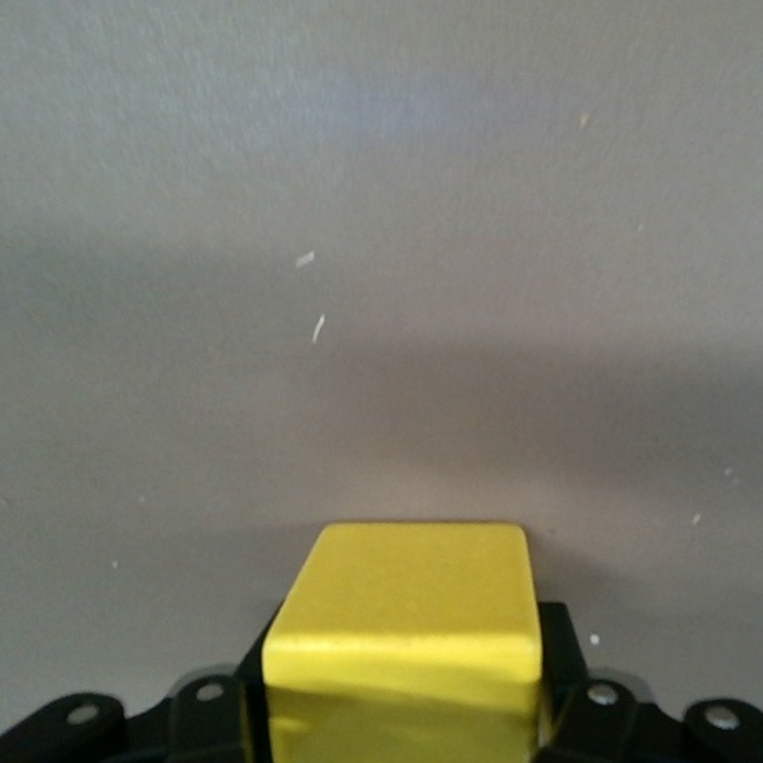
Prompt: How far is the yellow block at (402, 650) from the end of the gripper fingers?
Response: 2 inches

